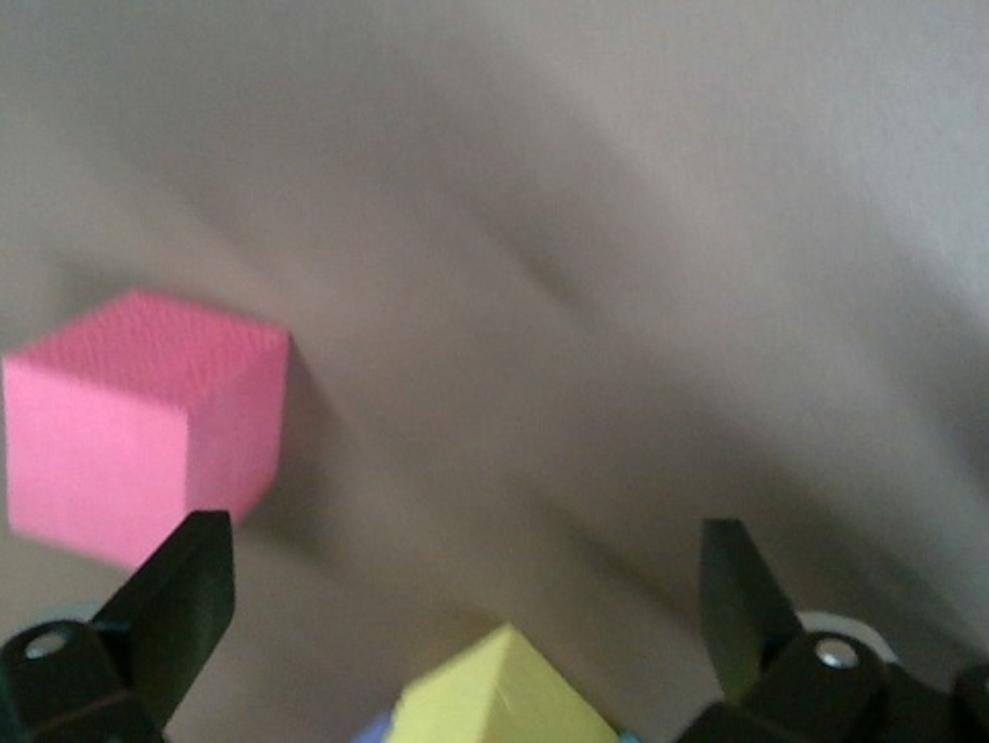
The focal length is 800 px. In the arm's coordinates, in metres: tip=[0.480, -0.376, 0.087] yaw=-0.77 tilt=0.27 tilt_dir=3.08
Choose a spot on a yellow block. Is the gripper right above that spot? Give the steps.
Yellow block: pixel (496, 692)
Spot straight below the gripper: (547, 375)
Error right in the image ≈ -0.014 m
Error up in the image ≈ -0.103 m
Image right, in the arm's axes = (cos(yaw), sin(yaw)) = (cos(-0.77), sin(-0.77)) = (0.718, -0.696)
Image up, in the arm's axes = (-sin(yaw), cos(yaw)) = (0.696, 0.718)
Move = error right · image right + error up · image up = -0.014 · (0.718, -0.696) + (-0.103) · (0.696, 0.718) = (-0.082, -0.064) m
Goal = tip + move = (0.480, -0.376) + (-0.082, -0.064) = (0.398, -0.440) m
Length of the move = √((-0.082)² + (-0.064)²) = 0.104 m
Lined up (within 0.02 m)? 0.104 ≥ 0.02, so no
